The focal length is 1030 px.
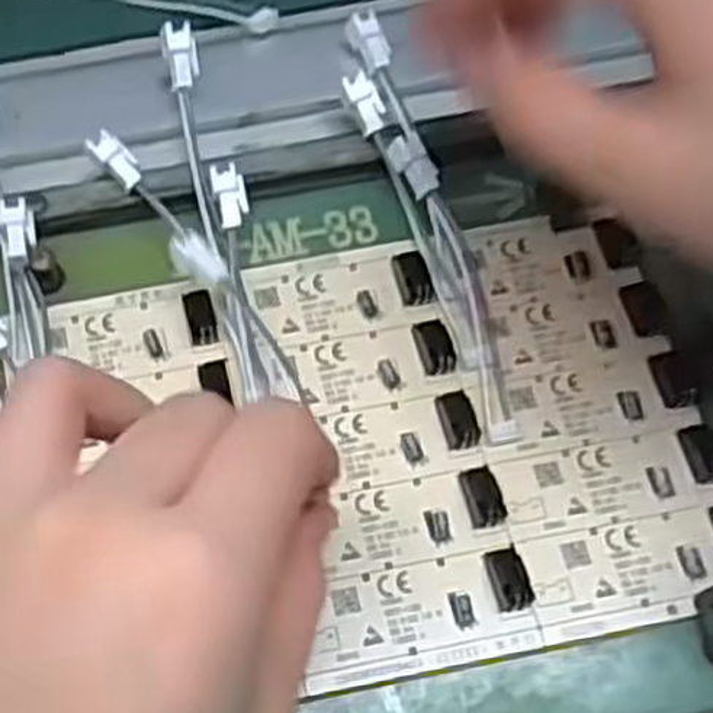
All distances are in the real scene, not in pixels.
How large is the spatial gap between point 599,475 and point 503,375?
0.04m

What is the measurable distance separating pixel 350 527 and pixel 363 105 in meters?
0.13

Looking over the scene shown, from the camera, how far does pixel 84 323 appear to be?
1.011ft

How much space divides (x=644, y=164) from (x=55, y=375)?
0.13m

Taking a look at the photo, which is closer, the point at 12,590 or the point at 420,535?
the point at 12,590

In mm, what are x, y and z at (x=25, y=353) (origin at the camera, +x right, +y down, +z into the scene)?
(-97, -1, 296)

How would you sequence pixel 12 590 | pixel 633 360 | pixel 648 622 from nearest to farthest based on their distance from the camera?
1. pixel 12 590
2. pixel 648 622
3. pixel 633 360

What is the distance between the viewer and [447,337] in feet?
1.04

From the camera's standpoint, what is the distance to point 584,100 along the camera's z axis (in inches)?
9.72

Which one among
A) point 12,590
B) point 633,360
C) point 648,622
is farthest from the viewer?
point 633,360

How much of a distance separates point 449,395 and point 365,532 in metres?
0.05

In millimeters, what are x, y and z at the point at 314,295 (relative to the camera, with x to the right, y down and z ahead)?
(-14, -18, 320)

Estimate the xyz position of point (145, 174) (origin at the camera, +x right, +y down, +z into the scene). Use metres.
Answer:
(-0.065, -0.055, 0.321)

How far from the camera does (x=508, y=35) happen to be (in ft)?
0.84

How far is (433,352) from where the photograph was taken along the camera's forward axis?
1.033 feet

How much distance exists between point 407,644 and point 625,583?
2.50 inches

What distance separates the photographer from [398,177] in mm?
332

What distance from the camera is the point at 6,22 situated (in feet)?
1.18

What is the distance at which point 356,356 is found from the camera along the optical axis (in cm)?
31.2

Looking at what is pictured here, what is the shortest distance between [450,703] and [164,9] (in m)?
0.25

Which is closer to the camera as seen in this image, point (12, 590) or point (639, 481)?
point (12, 590)

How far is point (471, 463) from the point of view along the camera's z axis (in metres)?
0.30
